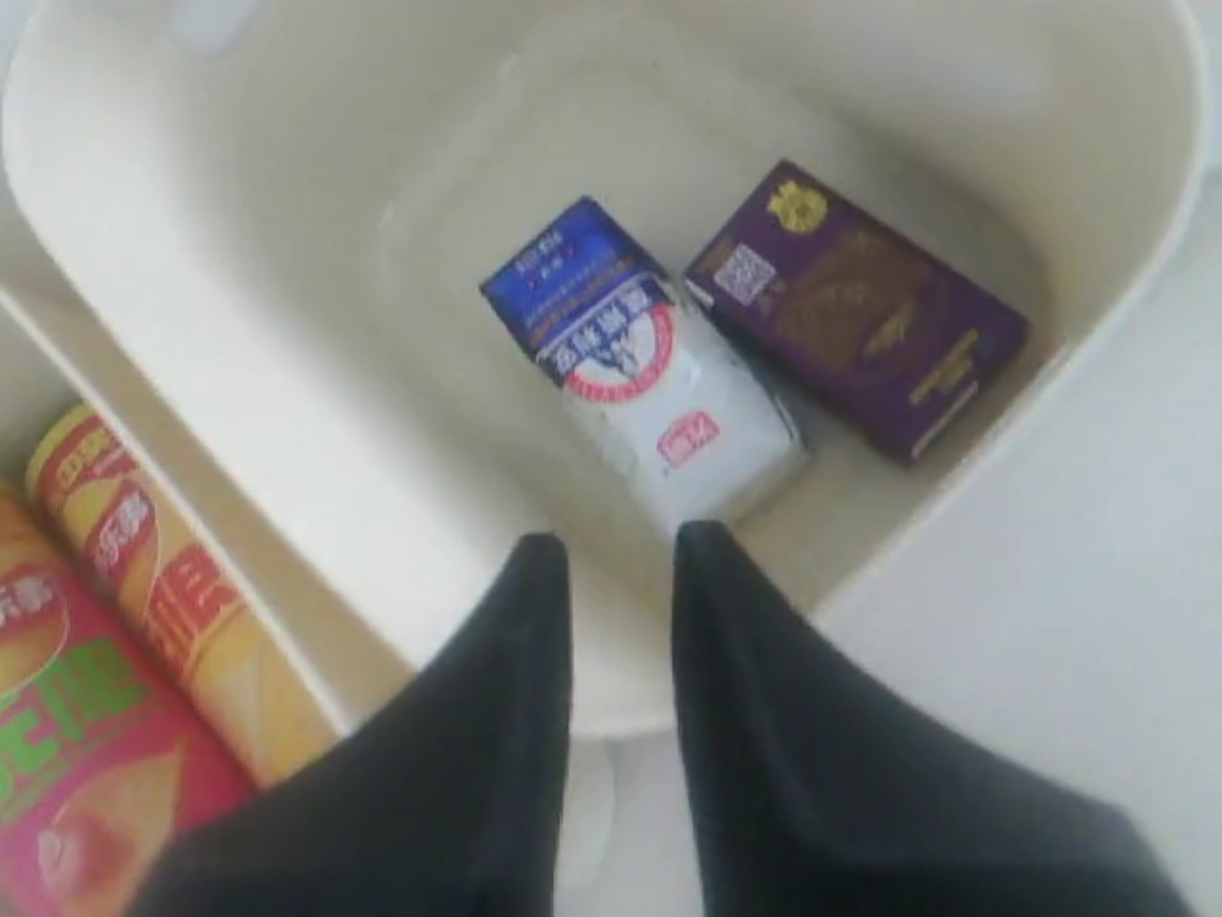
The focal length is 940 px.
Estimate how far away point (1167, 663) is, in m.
0.26
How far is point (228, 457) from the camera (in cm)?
19.8
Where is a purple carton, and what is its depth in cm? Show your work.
Location: (888, 335)
Opposite edges: (732, 218), (972, 398)
Span in the image = √((972 - 732)² + (398 - 218)²) = 300 px
Actual span ≈ 8.9 cm
Distance = focal length · actual span / span in the image = 940 · 8.9 / 300 = 27.9 cm
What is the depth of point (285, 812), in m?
0.06
